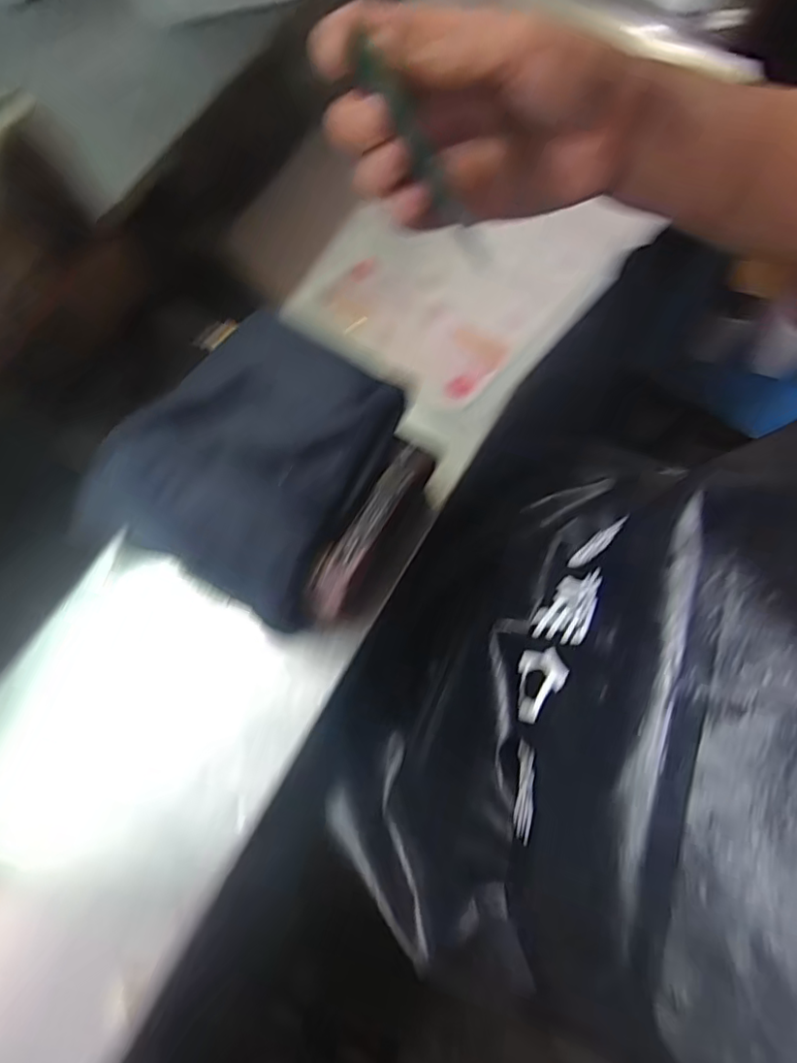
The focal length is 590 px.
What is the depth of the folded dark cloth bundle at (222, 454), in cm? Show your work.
Edges: (310, 336), (190, 573)
Actual span: about 15.1 cm
Span in the image = sqrt((310 - 190)^2 + (573 - 336)^2) = 266 px
Depth = focal length * actual span / span in the image = 590 * 15.1 / 266 = 33.5 cm
